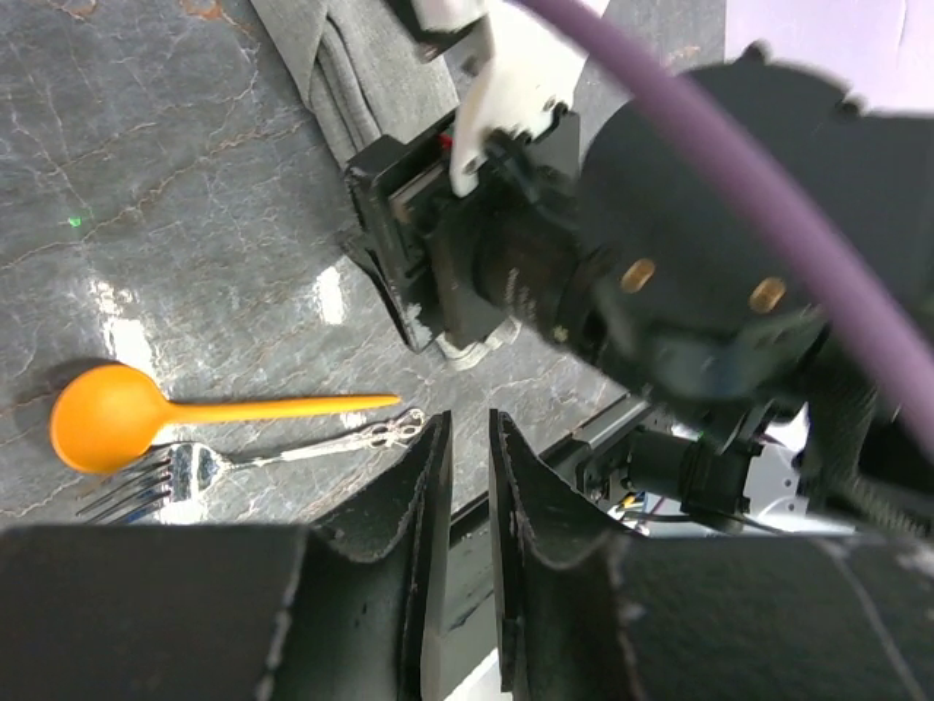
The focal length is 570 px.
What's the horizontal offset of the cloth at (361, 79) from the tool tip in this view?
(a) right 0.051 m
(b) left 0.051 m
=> (b)
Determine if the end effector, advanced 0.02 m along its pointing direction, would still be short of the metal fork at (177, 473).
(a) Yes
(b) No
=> (a)
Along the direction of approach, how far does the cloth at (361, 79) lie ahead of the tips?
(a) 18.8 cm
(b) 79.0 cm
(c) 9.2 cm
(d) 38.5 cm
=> (a)
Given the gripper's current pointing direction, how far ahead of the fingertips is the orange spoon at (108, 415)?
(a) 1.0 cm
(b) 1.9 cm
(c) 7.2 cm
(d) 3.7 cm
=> (d)
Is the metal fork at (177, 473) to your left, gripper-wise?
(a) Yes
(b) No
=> (a)
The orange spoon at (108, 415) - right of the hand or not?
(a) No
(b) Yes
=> (a)
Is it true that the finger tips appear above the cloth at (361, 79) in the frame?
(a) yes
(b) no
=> (b)
